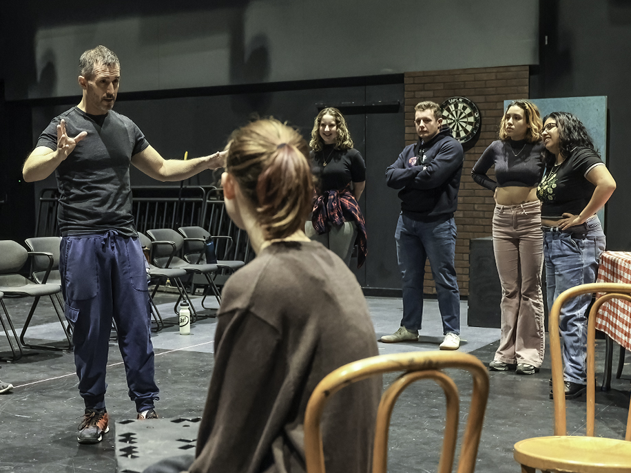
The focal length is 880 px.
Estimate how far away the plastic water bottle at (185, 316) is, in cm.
652.0
